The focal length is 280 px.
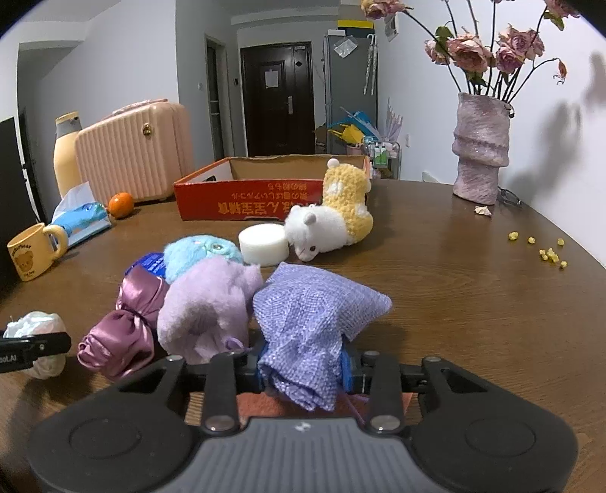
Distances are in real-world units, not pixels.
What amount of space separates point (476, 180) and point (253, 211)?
0.468 m

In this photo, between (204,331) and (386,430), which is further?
(204,331)

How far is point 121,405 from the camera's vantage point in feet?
0.176

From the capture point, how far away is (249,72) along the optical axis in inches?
150.04

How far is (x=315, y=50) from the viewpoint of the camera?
3.553 m

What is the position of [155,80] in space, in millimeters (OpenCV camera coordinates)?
(-1510, -1951, 2064)

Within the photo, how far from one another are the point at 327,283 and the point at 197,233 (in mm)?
335

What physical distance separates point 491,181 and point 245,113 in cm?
474.0

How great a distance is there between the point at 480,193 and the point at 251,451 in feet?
2.110

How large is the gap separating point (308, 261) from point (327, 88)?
9.560 ft

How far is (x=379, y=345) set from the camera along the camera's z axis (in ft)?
0.736

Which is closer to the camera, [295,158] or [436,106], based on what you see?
[295,158]

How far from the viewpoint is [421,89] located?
1.280 metres

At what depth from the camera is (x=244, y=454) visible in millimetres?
46

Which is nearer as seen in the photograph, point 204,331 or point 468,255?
point 204,331

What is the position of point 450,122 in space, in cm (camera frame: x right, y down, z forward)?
(65.8, -67.8, 100.7)

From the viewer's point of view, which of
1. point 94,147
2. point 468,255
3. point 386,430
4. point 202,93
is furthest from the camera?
point 202,93

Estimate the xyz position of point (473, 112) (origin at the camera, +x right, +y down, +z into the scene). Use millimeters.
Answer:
(345, -329, 429)

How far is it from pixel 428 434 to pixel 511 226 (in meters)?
0.541

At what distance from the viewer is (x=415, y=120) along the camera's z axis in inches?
58.39

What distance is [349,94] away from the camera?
2.529 metres

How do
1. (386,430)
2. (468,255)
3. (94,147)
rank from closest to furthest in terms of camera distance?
(386,430)
(468,255)
(94,147)

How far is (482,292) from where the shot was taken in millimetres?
272
